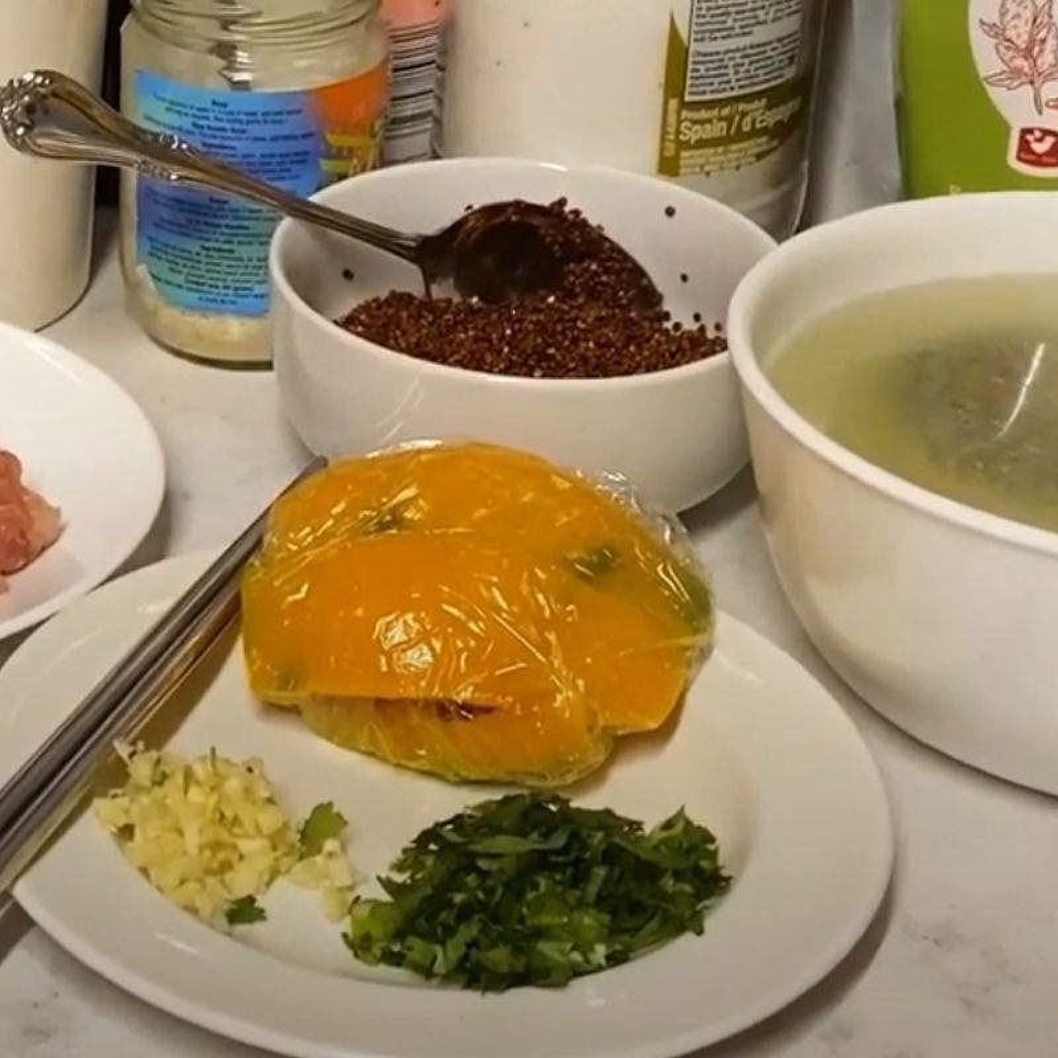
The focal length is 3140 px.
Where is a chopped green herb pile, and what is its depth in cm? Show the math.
Location: (536, 894)
Edges: (351, 921), (721, 868)
Span in pixels = sqrt((721 - 351)^2 + (921 - 868)^2) = 374 px
Real span: about 9.3 cm
Distance = focal length * real span / span in pixels = 3140 * 9.3 / 374 = 78.1 cm
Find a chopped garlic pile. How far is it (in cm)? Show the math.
Location: (220, 836)
Edges: (109, 794), (352, 886)
Span in pixels = sqrt((352 - 109)^2 + (886 - 794)^2) = 260 px
Real span: about 6.6 cm
Distance = focal length * real span / span in pixels = 3140 * 6.6 / 260 = 79.7 cm
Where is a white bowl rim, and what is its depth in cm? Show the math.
Location: (487, 376)
Edges: (269, 265), (769, 253)
Span in pixels = sqrt((769 - 269)^2 + (265 - 253)^2) = 500 px
Real span: about 14.4 cm
Distance = focal length * real span / span in pixels = 3140 * 14.4 / 500 = 90.4 cm
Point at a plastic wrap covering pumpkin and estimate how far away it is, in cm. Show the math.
Location: (472, 611)
Edges: (242, 591), (706, 635)
Span in pixels = sqrt((706 - 242)^2 + (635 - 591)^2) = 466 px
Real span: about 12.4 cm
Distance = focal length * real span / span in pixels = 3140 * 12.4 / 466 = 83.6 cm
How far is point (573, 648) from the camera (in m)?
0.829
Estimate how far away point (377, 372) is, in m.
0.890
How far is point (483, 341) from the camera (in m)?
0.941
